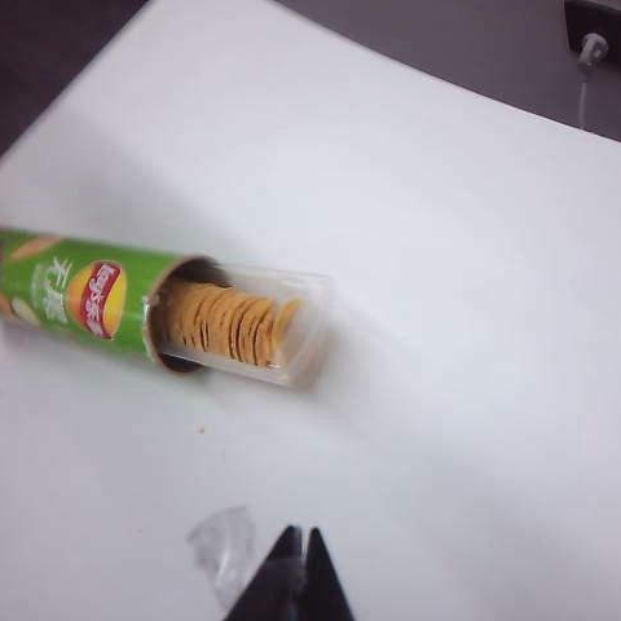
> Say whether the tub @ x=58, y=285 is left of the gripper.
yes
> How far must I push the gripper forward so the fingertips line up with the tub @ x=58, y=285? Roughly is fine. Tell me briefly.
The tub @ x=58, y=285 is 0.22 m ahead.
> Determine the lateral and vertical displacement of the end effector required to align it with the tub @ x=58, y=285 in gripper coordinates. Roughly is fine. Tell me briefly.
Go 0.16 m to the left and 0.08 m down.
